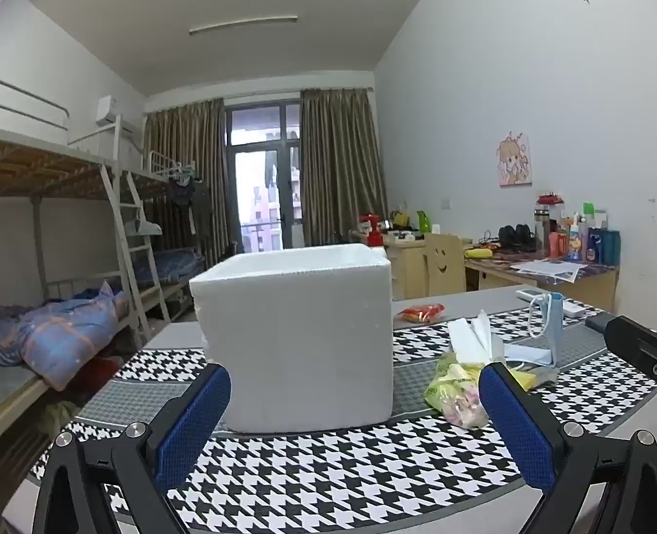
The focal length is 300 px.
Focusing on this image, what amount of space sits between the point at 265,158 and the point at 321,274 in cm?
411.9

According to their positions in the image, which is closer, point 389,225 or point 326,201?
point 389,225

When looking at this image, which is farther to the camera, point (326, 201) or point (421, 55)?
point (326, 201)

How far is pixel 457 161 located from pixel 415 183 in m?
0.862

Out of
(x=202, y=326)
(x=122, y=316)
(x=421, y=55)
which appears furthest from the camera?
(x=421, y=55)

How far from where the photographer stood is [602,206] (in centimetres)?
87.4

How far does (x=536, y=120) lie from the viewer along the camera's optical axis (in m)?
1.180

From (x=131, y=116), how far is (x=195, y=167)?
1294 mm

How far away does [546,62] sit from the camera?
0.962m

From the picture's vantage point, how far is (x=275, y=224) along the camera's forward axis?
160.57 inches

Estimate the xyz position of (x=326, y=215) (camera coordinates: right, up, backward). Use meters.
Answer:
(-0.027, 0.675, -3.918)

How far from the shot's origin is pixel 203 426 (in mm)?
81

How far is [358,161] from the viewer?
3892 millimetres

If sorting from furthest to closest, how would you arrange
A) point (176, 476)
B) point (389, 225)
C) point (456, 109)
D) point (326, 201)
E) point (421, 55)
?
1. point (326, 201)
2. point (389, 225)
3. point (421, 55)
4. point (456, 109)
5. point (176, 476)

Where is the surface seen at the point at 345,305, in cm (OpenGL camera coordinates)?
(1.3, -3.1, -23.8)

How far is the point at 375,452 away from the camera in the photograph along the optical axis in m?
0.228

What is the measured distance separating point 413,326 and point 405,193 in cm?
295.6

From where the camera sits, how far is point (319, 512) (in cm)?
16.5

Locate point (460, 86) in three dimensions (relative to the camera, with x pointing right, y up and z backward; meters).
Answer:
(0.955, 1.378, -1.814)

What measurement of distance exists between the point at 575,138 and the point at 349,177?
10.281 feet

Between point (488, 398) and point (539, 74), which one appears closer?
point (488, 398)

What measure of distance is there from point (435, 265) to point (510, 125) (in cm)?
99.7

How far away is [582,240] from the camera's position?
37.21 inches
